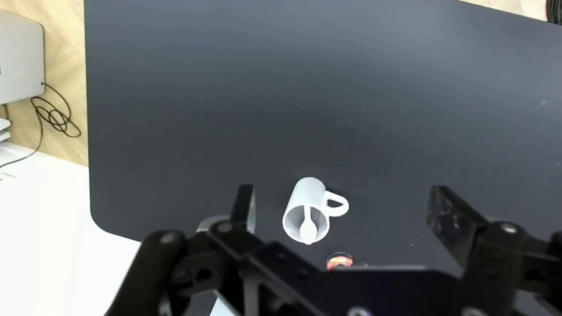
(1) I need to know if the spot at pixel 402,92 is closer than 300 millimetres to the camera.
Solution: nope
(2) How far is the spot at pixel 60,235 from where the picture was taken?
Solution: The camera is 1379 millimetres from the spot at pixel 60,235.
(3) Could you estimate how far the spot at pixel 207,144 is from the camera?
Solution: I'd estimate 705 millimetres.
